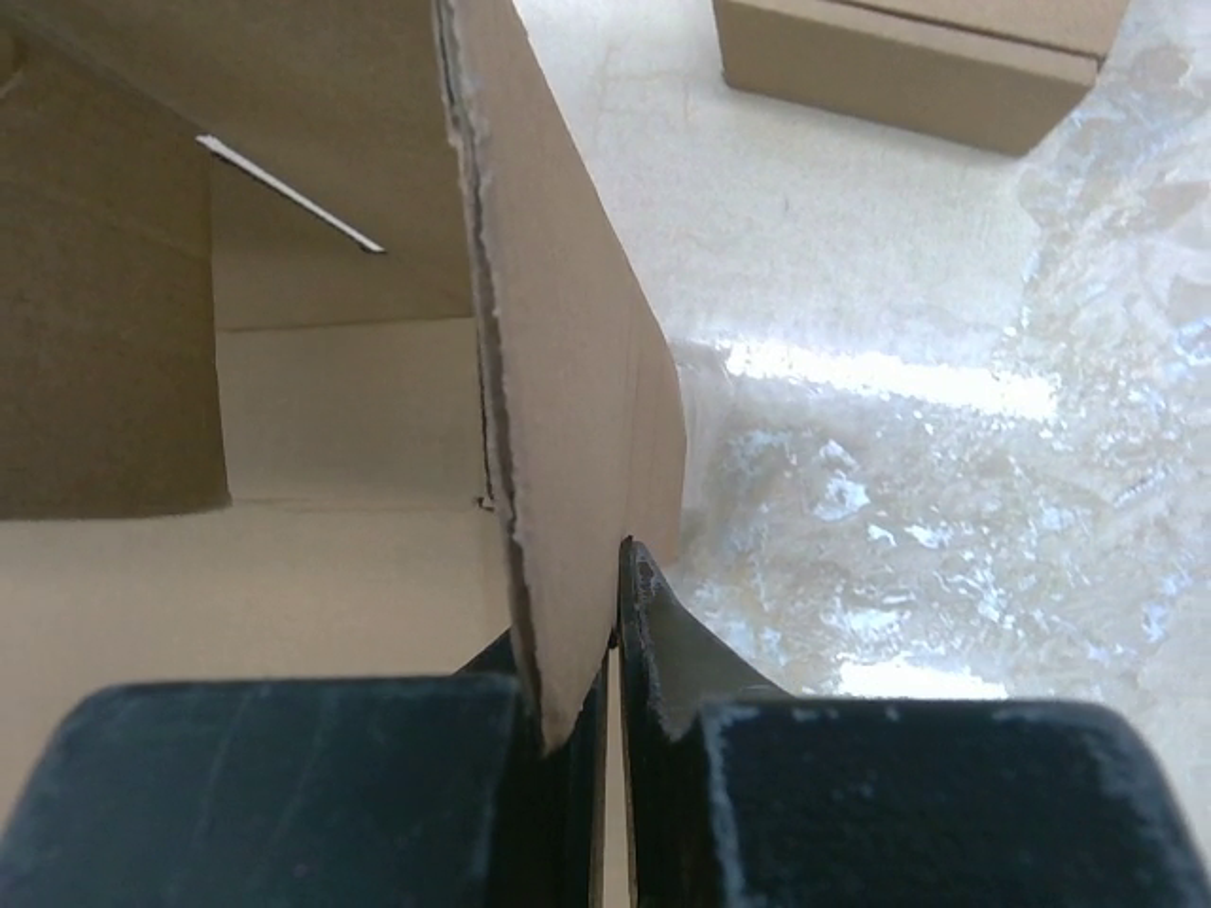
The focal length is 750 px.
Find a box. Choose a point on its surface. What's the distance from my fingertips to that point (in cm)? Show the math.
Where the fingertips would meet: pixel (613, 555), depth ≈ 14.9 cm
Box: pixel (986, 74), depth ≈ 17.3 cm
Forward = object depth - fingertip depth = 17.3 - 14.9 = 2.4 cm
Right of the fingertips ≈ 8.7 cm
Down from the fingertips ≈ -11.0 cm
Distance = √(forward² + right² + down²) = √(2.4² + 8.7² + (-11.0)²) = 14.2 cm
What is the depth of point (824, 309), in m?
0.23
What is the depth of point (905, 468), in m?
0.23
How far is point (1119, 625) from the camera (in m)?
0.22
